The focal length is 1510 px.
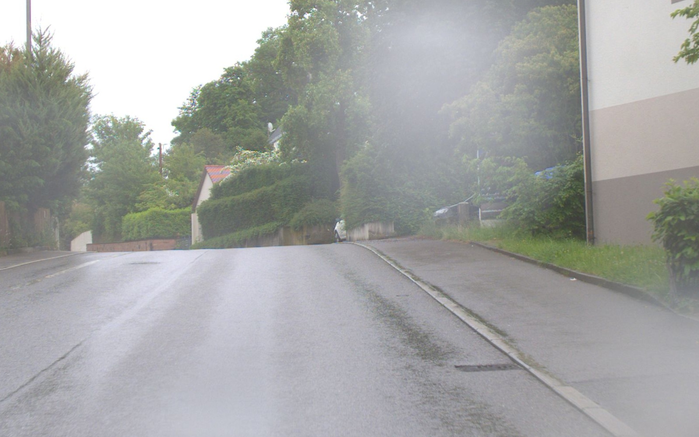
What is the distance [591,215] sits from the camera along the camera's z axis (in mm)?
30009

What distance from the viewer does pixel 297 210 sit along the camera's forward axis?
75.5m

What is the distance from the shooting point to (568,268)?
22.7m

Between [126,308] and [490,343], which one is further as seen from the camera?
[126,308]

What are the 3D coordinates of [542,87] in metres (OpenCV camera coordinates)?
(4.45, -2.99, 34.93)

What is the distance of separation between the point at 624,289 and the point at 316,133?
56698mm

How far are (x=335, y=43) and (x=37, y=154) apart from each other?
35.1 meters

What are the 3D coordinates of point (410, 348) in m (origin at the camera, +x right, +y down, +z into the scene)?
(0.56, 1.19, 13.98)

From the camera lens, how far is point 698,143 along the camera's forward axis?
25.0 meters

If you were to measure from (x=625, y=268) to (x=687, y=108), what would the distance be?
6.72 metres

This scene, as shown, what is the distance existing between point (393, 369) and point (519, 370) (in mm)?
1067

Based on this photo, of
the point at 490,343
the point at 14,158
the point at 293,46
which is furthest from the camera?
the point at 293,46

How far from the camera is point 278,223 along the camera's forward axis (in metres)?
77.2

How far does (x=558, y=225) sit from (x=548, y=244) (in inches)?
52.5

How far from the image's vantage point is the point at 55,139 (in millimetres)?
39876

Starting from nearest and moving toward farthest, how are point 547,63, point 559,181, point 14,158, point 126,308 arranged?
point 126,308 → point 559,181 → point 547,63 → point 14,158

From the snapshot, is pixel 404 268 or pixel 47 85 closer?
pixel 404 268

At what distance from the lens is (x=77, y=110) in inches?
1613

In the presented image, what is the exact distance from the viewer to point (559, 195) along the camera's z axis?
30152mm

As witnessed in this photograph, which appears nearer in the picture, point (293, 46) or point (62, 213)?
point (62, 213)

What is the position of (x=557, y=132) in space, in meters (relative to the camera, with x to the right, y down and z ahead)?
(4.72, -1.94, 34.39)

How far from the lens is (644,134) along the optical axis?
26.3 m

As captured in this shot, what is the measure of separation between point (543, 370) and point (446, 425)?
8.69ft
